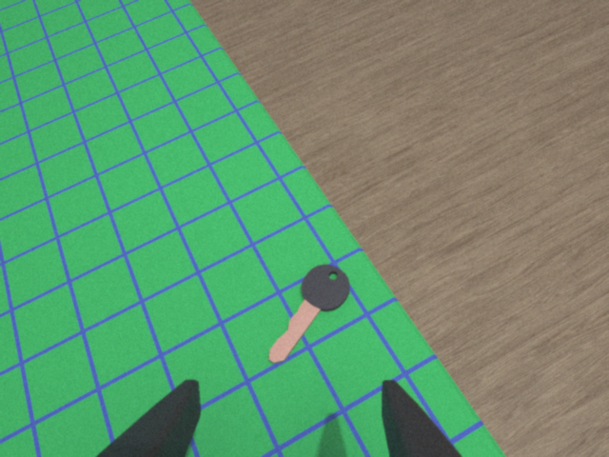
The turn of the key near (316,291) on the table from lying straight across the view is 63°.
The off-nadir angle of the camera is 31°.
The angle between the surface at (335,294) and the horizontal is 0°.
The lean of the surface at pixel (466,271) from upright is 90°.
